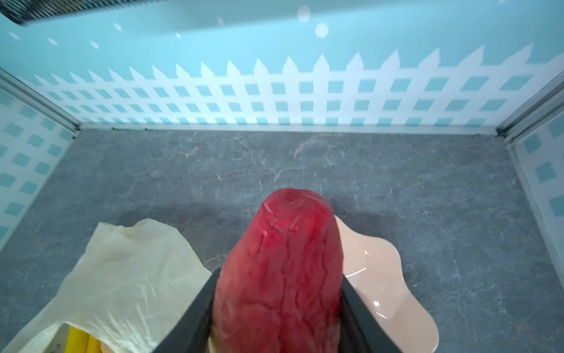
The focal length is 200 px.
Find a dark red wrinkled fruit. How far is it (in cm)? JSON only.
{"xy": [277, 304], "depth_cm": 6.3}
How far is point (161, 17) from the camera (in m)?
0.35
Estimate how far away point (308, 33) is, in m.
0.33
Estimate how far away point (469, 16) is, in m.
0.28
